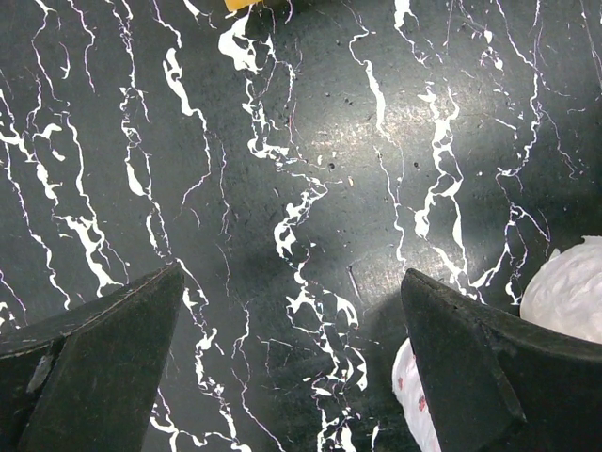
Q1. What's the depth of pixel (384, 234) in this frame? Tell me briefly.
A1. Seen from the camera, pixel (384, 234) lies at a depth of 0.28 m.

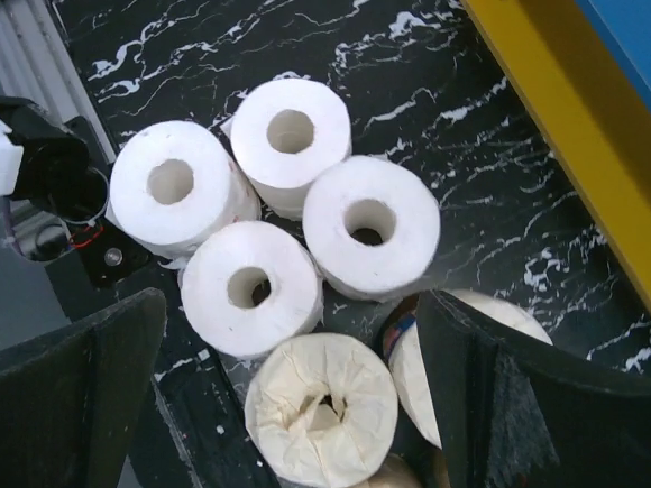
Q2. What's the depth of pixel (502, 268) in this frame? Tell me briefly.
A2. Seen from the camera, pixel (502, 268) lies at a depth of 0.45 m.

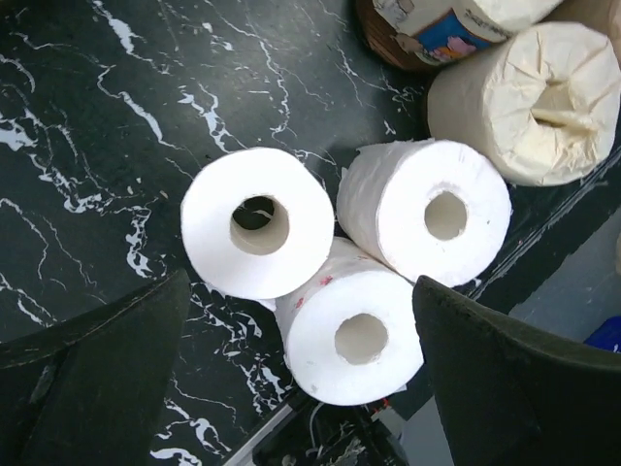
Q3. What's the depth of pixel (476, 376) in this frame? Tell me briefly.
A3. Seen from the camera, pixel (476, 376) lies at a depth of 0.09 m.

